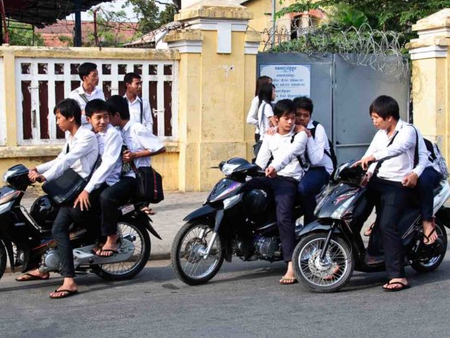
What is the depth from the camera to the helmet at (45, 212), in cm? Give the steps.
Edges: (33, 202), (53, 222)
Physical size across the line of sight ≈ 24.2 cm
Size in pixels = √((53 - 33)² + (222 - 202)²) = 28 px
Focal length ≈ 710 px
Depth = focal length · physical size / size in pixels = 710 · 24.2 / 28 = 613.6 cm
